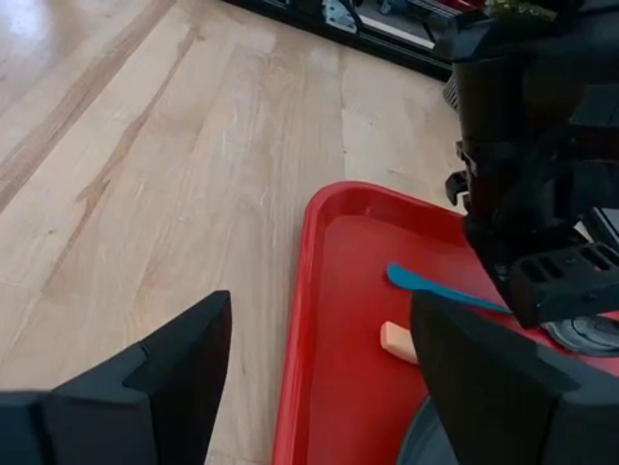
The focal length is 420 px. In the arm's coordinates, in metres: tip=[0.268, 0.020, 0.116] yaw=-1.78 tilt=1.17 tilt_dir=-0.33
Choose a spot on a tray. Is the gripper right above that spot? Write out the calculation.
Tray: at (352, 393)
Where the gripper would land: (223, 458)
Error right in the image ≈ 0.070 m
Error up in the image ≈ 0.040 m
Image right, in the arm's axes = (cos(yaw), sin(yaw)) = (cos(-1.78), sin(-1.78)) = (-0.208, -0.978)
Image up, in the arm's axes = (-sin(yaw), cos(yaw)) = (0.978, -0.208)
Move = error right · image right + error up · image up = 0.070 · (-0.208, -0.978) + 0.040 · (0.978, -0.208) = (0.025, -0.077) m
New position = tip + move = (0.268, 0.020) + (0.025, -0.077) = (0.293, -0.057) m
Distance to move = √(0.025² + (-0.077)²) = 0.081 m
Lined up (within 0.02 m)? 0.081 ≥ 0.02, so no
